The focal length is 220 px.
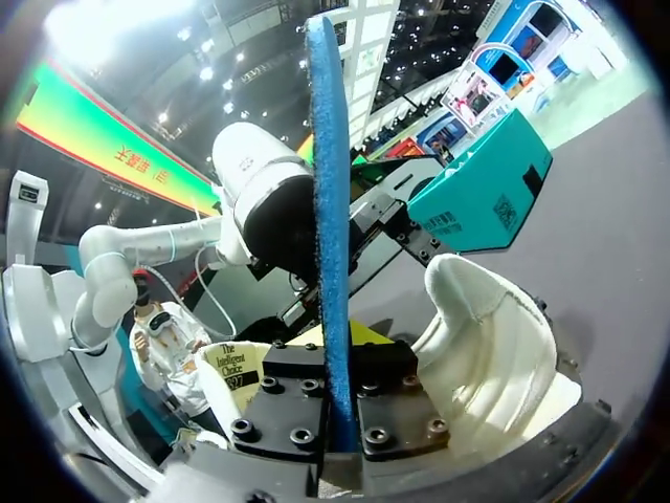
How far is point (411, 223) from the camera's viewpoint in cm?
16.0

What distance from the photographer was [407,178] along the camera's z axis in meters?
2.685

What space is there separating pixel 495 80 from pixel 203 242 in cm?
703.8

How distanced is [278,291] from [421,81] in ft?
28.511

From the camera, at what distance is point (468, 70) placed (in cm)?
434.5

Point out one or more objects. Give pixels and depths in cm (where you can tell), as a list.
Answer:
- insole (326, 210): 5.8 cm
- shoe (483, 347)

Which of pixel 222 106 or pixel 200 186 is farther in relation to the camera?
pixel 200 186

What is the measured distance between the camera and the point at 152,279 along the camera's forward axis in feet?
15.480

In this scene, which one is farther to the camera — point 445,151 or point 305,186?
point 445,151

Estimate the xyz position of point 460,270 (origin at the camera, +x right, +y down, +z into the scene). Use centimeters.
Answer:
(5.6, 1.4, 9.3)

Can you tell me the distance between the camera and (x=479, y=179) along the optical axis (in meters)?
0.268

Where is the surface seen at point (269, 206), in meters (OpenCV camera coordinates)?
(-0.042, -0.020, 0.126)

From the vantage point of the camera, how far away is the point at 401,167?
2700 millimetres

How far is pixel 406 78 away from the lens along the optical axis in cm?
649.7

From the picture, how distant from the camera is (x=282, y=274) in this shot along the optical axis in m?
2.541

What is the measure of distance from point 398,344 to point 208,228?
0.632 meters

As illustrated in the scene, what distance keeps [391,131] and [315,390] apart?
27.432ft

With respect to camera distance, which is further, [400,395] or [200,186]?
[200,186]
